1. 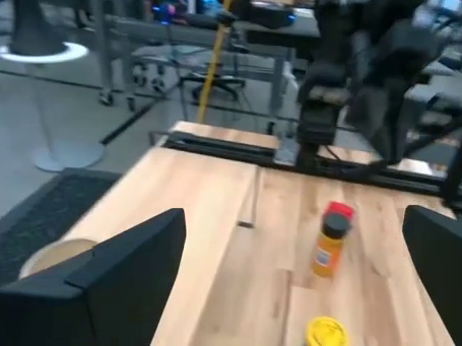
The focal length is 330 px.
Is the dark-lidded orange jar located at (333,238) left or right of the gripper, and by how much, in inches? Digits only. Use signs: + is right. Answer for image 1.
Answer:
+3.7
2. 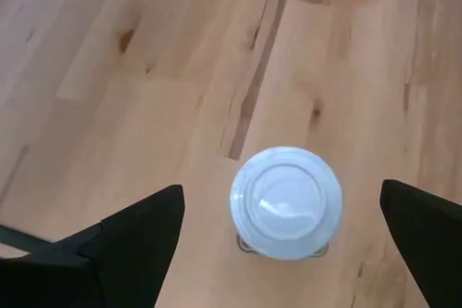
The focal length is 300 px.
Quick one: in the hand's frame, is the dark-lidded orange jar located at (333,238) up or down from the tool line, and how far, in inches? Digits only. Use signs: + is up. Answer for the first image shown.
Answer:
-9.3
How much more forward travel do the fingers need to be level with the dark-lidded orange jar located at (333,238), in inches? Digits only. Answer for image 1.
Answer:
14.3
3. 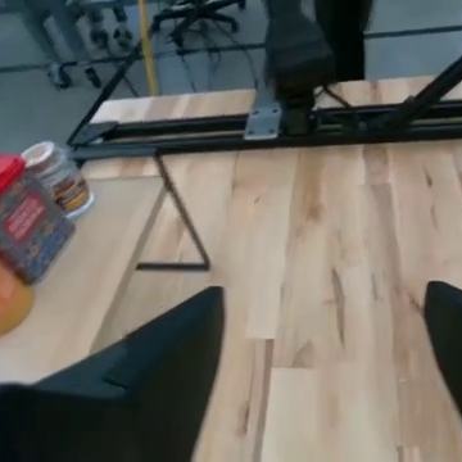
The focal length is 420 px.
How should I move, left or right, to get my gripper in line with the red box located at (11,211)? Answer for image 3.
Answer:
left
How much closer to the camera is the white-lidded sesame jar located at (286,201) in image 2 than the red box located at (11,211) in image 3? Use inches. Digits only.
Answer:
7.2
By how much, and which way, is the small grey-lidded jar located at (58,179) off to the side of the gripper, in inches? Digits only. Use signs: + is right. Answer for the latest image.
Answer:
-8.1
